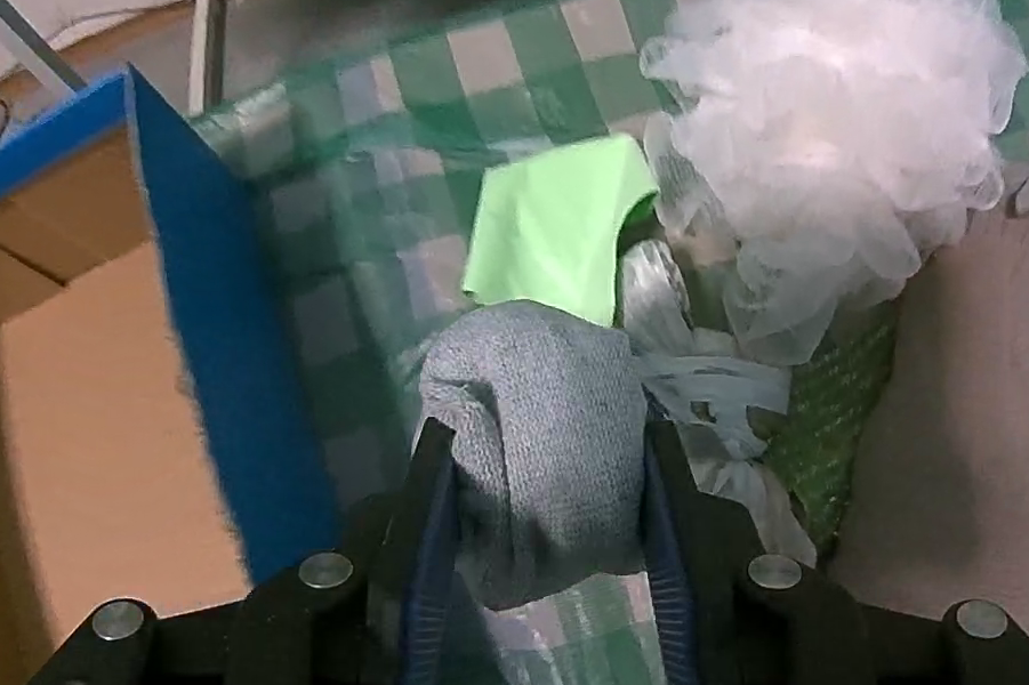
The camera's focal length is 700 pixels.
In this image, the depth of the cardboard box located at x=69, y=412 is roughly 297 millimeters.
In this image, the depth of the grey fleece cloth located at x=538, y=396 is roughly 111 millimeters.
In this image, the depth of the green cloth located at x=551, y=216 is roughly 292 millimeters.
